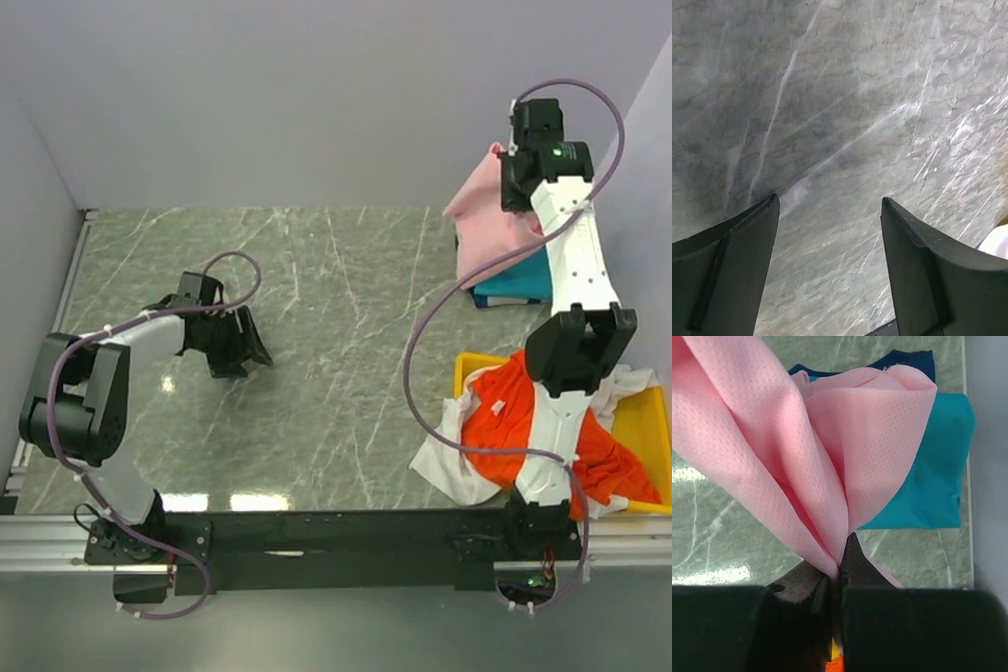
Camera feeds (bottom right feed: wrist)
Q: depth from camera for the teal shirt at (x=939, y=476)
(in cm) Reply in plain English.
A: The depth at the teal shirt at (x=939, y=476) is 34 centimeters.
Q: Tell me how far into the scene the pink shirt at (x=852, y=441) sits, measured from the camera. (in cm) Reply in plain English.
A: The pink shirt at (x=852, y=441) has a depth from the camera of 10 centimeters.
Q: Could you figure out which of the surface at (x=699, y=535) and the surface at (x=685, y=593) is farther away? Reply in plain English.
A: From the camera's viewpoint, the farther of the surface at (x=699, y=535) and the surface at (x=685, y=593) is the surface at (x=699, y=535).
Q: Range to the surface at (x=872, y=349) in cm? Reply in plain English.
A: The camera is separated from the surface at (x=872, y=349) by 37 centimeters.
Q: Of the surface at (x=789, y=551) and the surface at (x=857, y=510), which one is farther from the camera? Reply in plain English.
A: In terms of distance to the camera, between the surface at (x=857, y=510) and the surface at (x=789, y=551) the larger belongs to the surface at (x=789, y=551).
